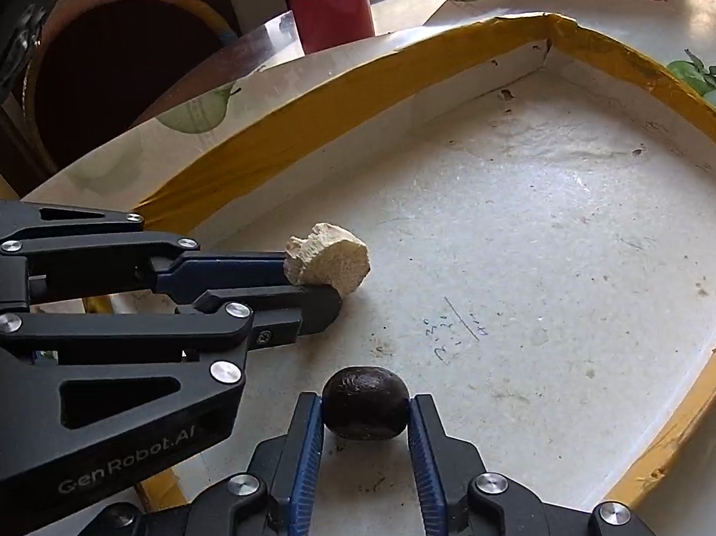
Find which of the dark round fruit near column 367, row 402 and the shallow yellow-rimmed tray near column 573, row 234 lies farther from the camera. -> the shallow yellow-rimmed tray
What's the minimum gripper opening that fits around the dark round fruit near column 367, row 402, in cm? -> 2.5 cm
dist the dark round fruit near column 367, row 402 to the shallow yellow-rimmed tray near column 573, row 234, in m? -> 0.119 m
